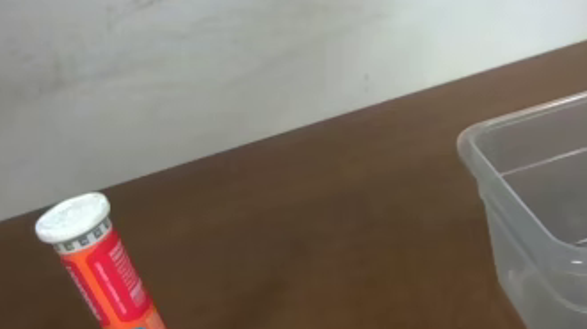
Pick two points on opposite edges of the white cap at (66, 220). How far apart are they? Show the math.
Actual size ≈ 3.3 cm
Endpoints: (37, 235), (107, 200)
Size in the image = √((107 - 37)² + (235 - 200)²) = 78 px
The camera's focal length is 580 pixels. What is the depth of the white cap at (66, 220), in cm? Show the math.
Distance from the camera = focal length · actual size / size in the image = 580 · 3.3 / 78 = 24.5 cm
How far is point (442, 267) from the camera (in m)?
0.379
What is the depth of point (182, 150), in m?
0.629
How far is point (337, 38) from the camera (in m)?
0.601
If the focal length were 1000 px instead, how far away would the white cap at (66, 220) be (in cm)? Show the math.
Distance from the camera = focal length · actual size / size in the image = 1000 · 3.3 / 78 = 42.3 cm
